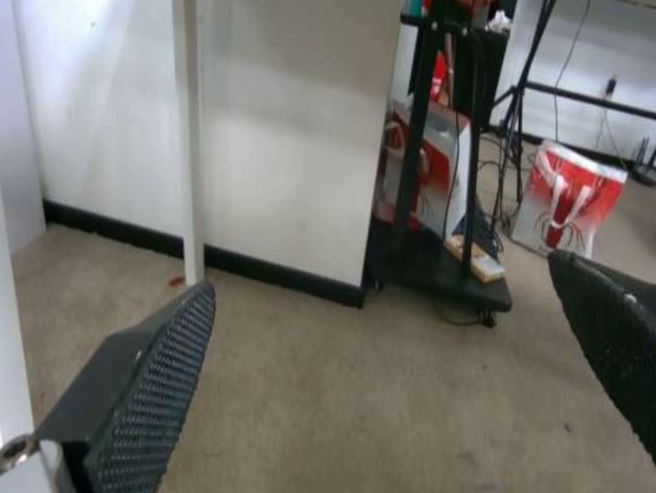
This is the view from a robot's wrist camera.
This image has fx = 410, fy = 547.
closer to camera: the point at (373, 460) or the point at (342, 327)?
The point at (373, 460).
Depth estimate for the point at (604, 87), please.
Approx. 260.4 centimetres.
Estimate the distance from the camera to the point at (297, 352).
Approx. 92.9 centimetres.
